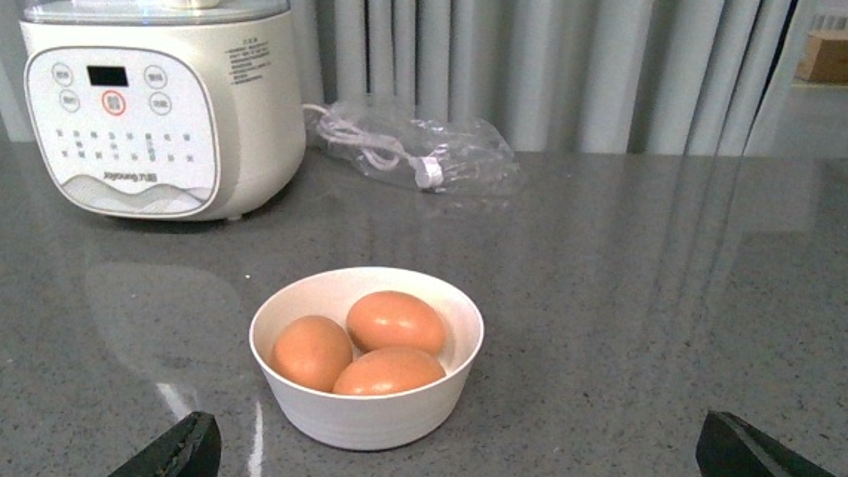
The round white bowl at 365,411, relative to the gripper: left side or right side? left
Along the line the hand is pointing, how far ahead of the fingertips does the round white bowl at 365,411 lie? about 125 mm
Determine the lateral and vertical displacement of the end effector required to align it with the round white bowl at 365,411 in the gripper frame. left: 24 mm / down: 106 mm
